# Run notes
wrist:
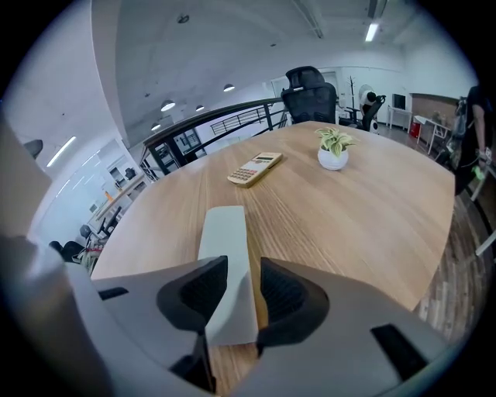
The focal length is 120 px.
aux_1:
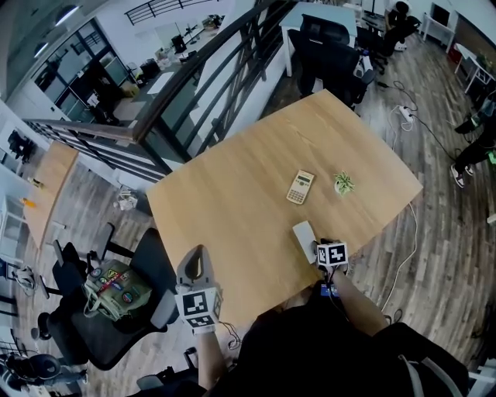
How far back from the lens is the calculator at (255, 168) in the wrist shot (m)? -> 0.27
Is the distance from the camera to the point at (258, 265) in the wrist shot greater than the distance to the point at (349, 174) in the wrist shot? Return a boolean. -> false
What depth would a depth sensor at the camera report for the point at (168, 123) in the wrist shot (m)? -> 4.49
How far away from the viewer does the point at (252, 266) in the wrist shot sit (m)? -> 0.13
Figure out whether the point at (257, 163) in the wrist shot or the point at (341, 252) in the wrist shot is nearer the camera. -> point at (341, 252) in the wrist shot
